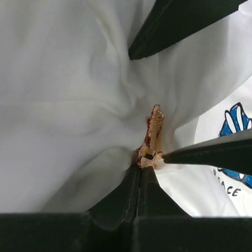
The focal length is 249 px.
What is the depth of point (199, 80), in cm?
15.6
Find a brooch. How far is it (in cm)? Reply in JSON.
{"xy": [152, 135], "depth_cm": 13.9}
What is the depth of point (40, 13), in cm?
8.5
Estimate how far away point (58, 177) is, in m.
0.105
